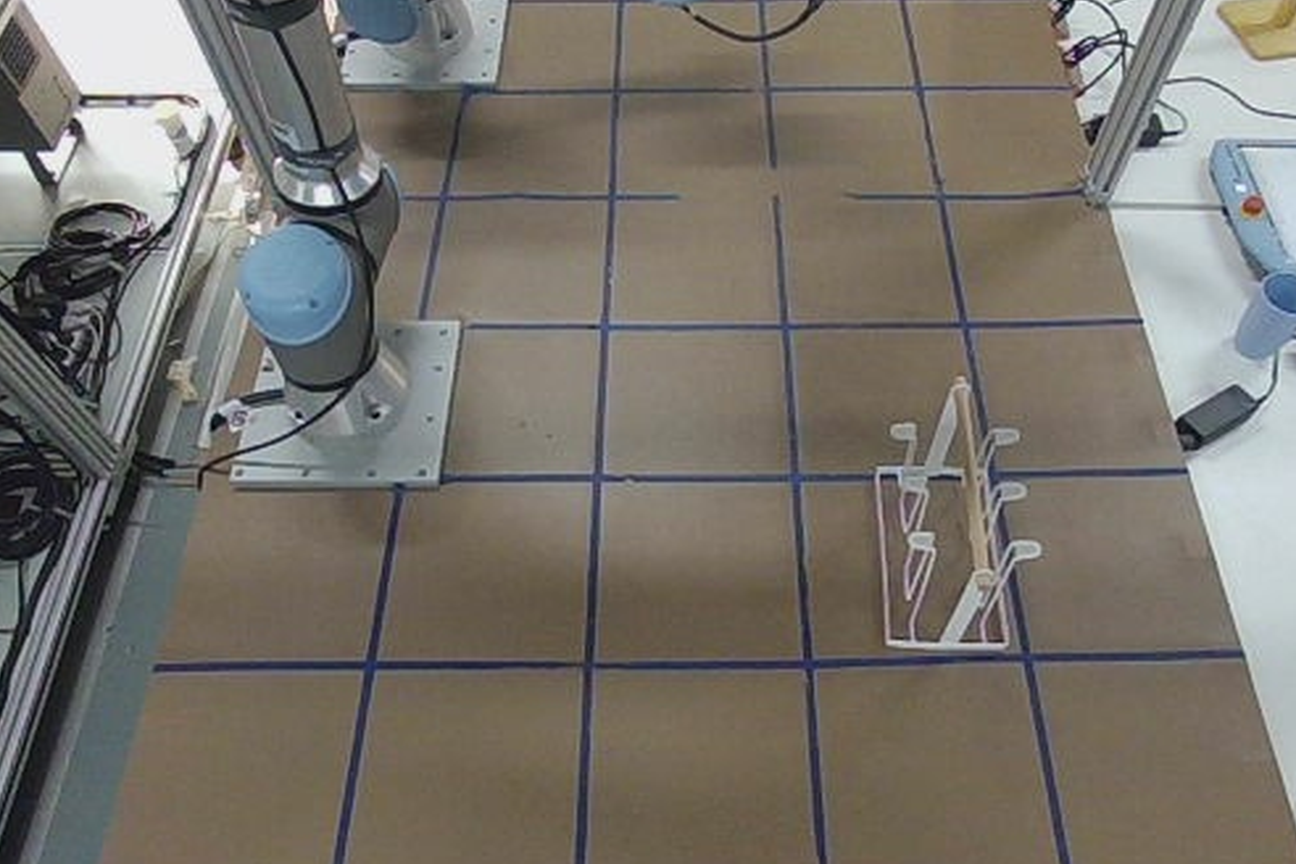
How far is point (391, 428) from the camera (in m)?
1.200
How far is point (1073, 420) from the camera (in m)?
1.221
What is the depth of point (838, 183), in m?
1.441
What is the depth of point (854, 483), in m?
1.178
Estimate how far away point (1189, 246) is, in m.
1.470
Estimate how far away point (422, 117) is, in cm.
150.6
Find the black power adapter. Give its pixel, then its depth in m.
(1234, 406), 1.303 m
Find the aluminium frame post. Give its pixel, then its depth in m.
(1139, 109), 1.264 m
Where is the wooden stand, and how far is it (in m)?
(1286, 22), 1.705 m
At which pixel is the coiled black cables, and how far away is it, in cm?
(11, 504), 199.2 cm
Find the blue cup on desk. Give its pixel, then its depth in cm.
(1281, 304), 130.7 cm
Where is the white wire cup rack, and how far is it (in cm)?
(944, 570), 111.7 cm
